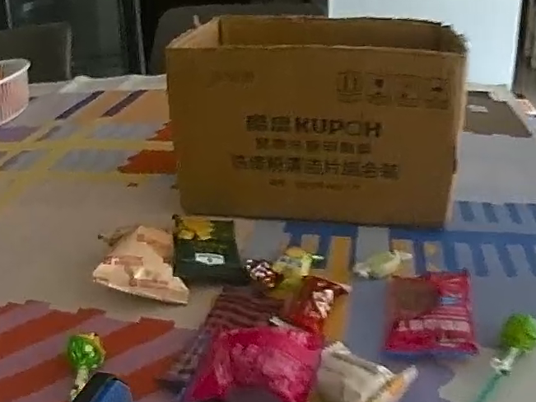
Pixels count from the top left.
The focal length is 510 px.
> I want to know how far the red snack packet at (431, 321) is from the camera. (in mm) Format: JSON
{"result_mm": 303}
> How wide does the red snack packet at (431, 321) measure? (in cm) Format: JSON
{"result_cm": 5}
